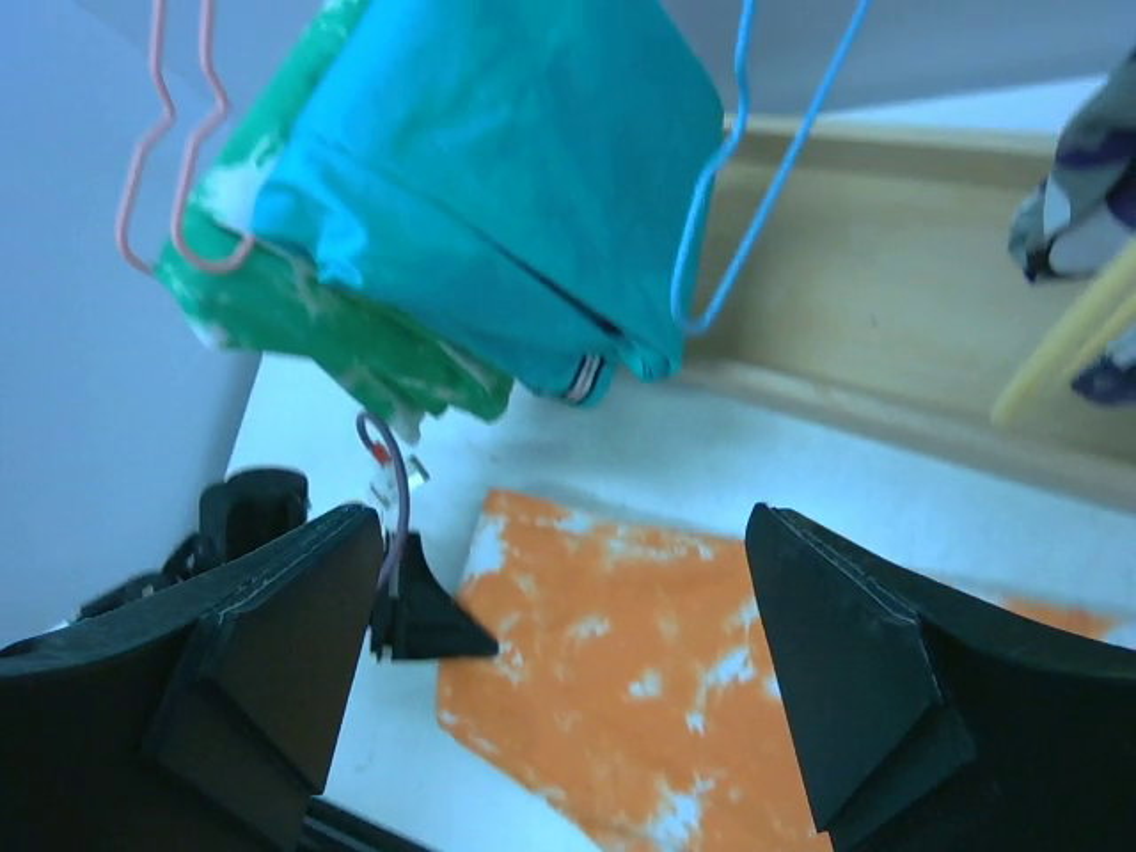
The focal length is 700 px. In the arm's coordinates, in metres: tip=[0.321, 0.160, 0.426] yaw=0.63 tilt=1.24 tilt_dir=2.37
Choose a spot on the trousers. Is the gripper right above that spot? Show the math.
Trousers: at (639, 675)
Going straight down, the gripper lands at: (816, 620)
Offset right in the image ≈ -0.132 m
Offset up in the image ≈ -0.037 m
Image right, in the arm's axes = (cos(yaw), sin(yaw)) = (cos(0.63), sin(0.63)) = (0.808, 0.589)
Image up, in the arm's axes = (-sin(yaw), cos(yaw)) = (-0.589, 0.808)
Move = offset right × image right + offset up × image up = -0.132 × (0.808, 0.589) + (-0.037) × (-0.589, 0.808) = (-0.085, -0.108) m
Goal = tip + move = (0.321, 0.160) + (-0.085, -0.108) = (0.236, 0.052) m
Length of the move = √((-0.085)² + (-0.108)²) = 0.137 m
Lined up (within 0.02 m)? 0.137 ≥ 0.02, so no
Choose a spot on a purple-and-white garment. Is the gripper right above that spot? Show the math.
Purple-and-white garment: at (1083, 196)
Going straight down, the gripper lands at: (816, 620)
Offset right in the image ≈ 0.136 m
Offset up in the image ≈ 0.111 m
Image right, in the arm's axes = (cos(yaw), sin(yaw)) = (cos(0.63), sin(0.63)) = (0.808, 0.589)
Image up, in the arm's axes = (-sin(yaw), cos(yaw)) = (-0.589, 0.808)
Move = offset right × image right + offset up × image up = 0.136 × (0.808, 0.589) + 0.111 × (-0.589, 0.808) = (0.045, 0.170) m
Goal = tip + move = (0.321, 0.160) + (0.045, 0.170) = (0.366, 0.330) m
Length of the move = √(0.045² + 0.170²) = 0.176 m
Lined up (within 0.02 m)? 0.176 ≥ 0.02, so no
